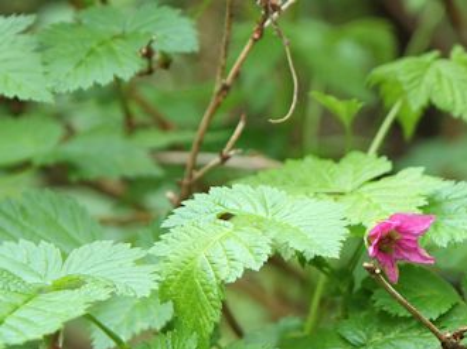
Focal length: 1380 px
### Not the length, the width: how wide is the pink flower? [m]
0.030

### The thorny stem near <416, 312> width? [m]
0.004

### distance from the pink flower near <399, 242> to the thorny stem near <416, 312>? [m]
0.033

